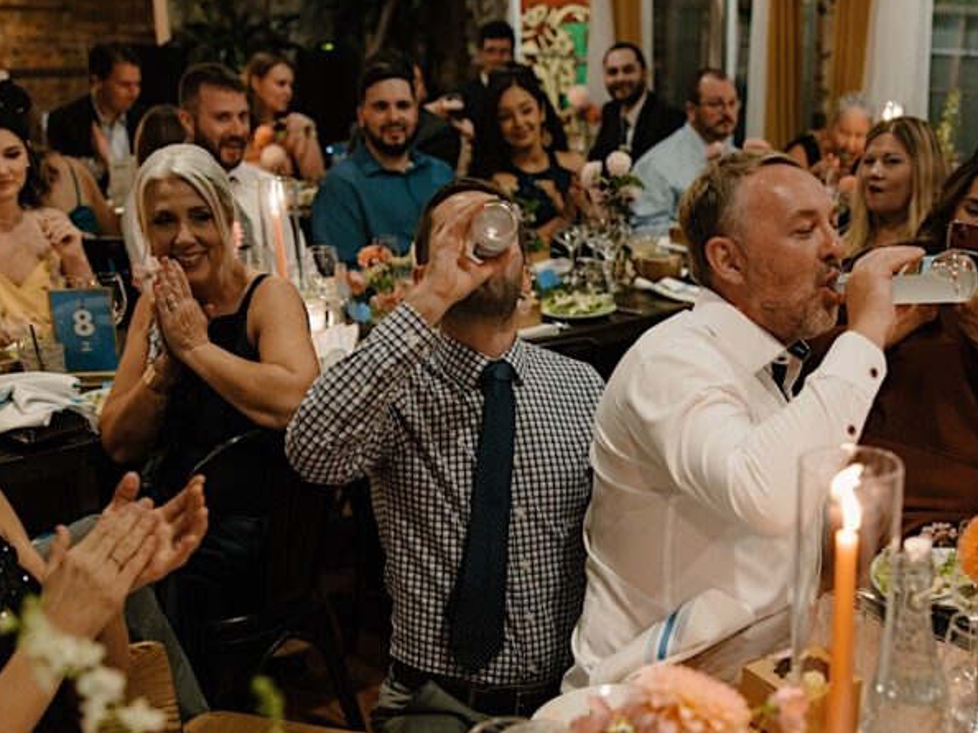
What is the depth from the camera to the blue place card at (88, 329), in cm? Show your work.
Edge pixels: (83, 288), (83, 373)
Physical span across the line of sight: about 21.8 cm
Span in pixels = 373 - 288 = 85 px
Focal length: about 1270 px
Depth = focal length * physical span / span in pixels = 1270 * 21.8 / 85 = 325.7 cm
